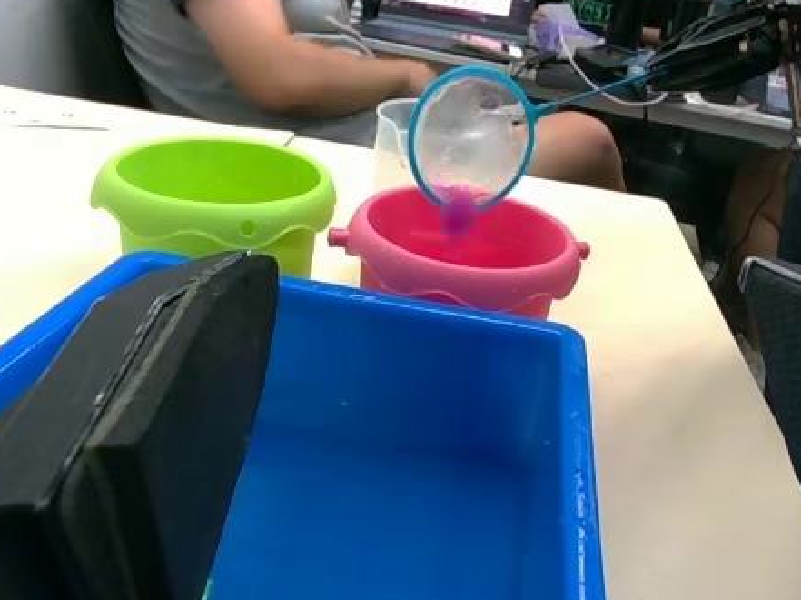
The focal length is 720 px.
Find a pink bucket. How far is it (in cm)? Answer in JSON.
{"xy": [480, 271], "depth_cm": 32.6}
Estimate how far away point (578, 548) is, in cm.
19.8
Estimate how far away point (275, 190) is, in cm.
44.4
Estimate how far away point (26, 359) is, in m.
0.239
